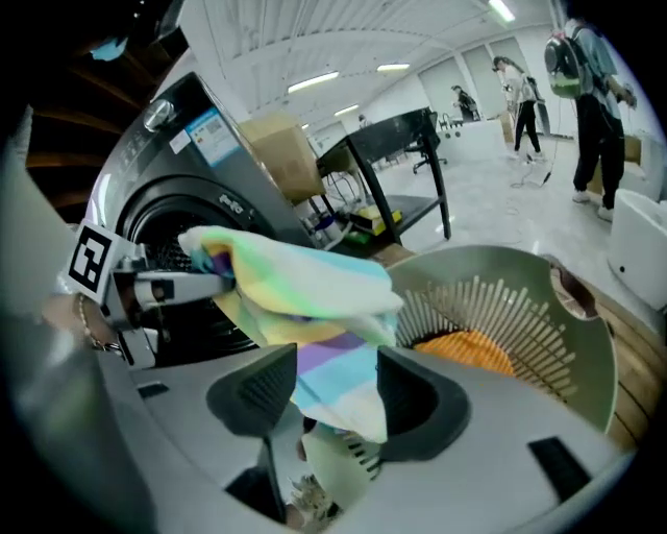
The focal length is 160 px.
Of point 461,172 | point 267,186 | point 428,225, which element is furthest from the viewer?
point 461,172

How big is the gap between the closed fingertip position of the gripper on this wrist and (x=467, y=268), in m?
0.240

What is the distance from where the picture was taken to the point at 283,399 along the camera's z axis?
0.081 meters

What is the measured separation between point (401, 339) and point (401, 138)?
2.502ft

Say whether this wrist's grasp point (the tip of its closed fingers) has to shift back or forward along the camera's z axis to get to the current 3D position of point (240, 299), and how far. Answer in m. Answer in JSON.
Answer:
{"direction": "forward", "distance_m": 0.064}

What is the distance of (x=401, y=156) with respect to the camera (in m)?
3.129

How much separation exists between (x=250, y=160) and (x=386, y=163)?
13.457 feet

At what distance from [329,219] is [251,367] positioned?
1.055 m

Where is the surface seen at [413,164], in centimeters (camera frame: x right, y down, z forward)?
(161.2, -218.8, 275.5)

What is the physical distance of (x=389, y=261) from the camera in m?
0.709

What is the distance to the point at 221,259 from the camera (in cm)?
14.7

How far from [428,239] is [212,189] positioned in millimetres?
1256

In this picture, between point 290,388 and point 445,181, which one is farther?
point 445,181

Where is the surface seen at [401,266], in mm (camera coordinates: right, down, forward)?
(100, -3, 231)

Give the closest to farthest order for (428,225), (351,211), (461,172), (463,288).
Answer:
(463,288), (351,211), (428,225), (461,172)

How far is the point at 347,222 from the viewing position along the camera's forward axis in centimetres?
112.2

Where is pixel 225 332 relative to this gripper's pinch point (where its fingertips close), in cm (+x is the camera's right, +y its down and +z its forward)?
(-33.2, 14.2, 29.7)

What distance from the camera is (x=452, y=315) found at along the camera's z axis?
0.928 feet

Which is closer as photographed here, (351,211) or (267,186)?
(267,186)

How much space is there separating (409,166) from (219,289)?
12.338 feet

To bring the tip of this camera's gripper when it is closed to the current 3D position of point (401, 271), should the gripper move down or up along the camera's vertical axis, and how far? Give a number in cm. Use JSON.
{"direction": "up", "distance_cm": 4.8}

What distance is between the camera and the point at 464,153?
1.722 metres

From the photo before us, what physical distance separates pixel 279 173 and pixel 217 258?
2.642ft

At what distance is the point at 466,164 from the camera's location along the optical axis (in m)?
1.679

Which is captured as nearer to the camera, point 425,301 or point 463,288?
point 463,288

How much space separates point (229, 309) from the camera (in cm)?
17.1

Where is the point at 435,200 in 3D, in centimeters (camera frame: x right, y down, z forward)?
(56.5, -38.8, 77.4)
